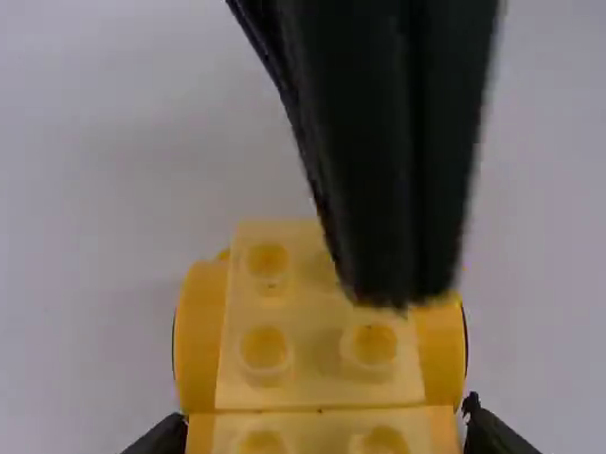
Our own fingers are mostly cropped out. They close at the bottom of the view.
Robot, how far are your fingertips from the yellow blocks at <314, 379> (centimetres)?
3.7

